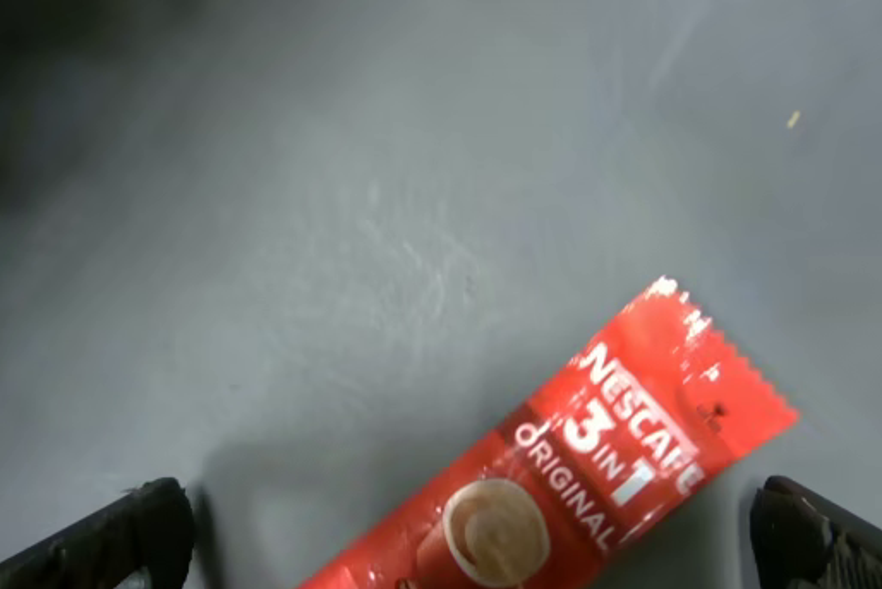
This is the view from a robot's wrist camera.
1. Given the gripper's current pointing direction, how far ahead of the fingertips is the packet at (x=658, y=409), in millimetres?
Estimated 9 millimetres.
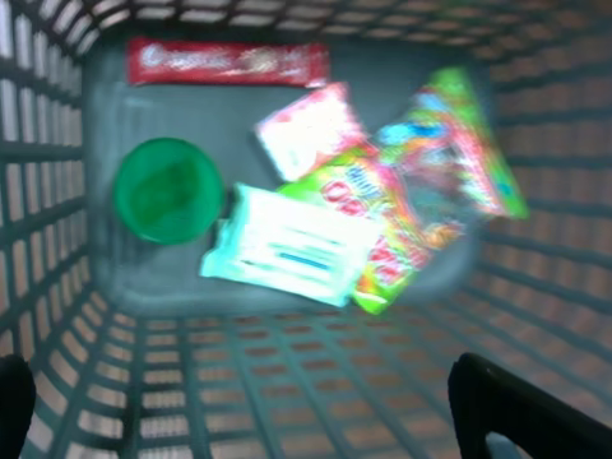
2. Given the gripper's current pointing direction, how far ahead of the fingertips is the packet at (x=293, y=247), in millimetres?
Estimated 226 millimetres.
